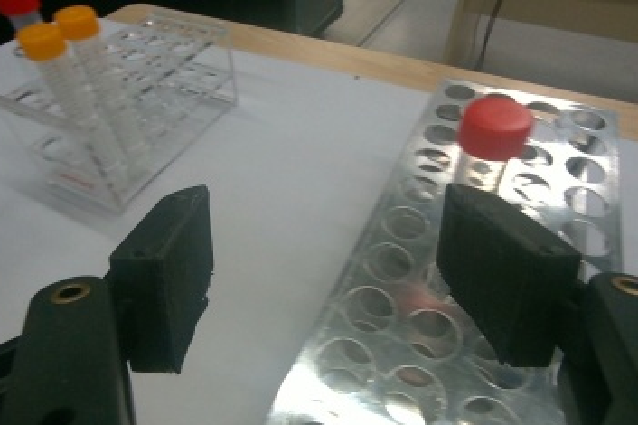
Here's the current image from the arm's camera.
Prompt: Suppose the orange cap at <71, 22> was accidentally set down in the red cap at <496, 123>'s spot. To return it, should it go right or left in this view?
Response: left

Prompt: After turning the printed photo 180 degrees, which side of the orange cap at <71, 22> is the red cap at <496, 123> on, left or right?
Response: left

